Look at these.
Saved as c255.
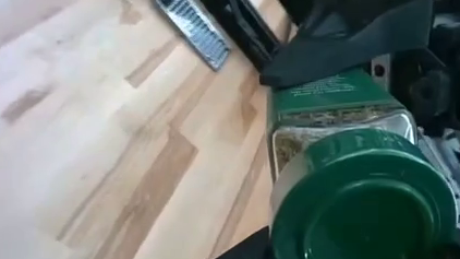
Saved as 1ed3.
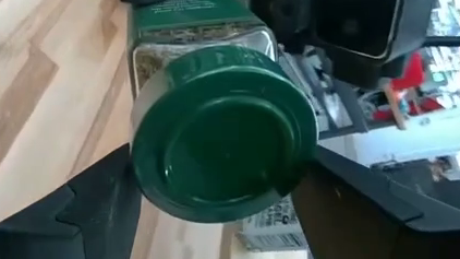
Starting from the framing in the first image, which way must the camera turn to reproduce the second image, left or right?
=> right
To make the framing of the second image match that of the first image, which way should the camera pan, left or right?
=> left
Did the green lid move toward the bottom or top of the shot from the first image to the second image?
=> top
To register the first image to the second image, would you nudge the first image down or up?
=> up
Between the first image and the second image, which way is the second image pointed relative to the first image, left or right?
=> right
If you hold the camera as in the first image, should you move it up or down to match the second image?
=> down
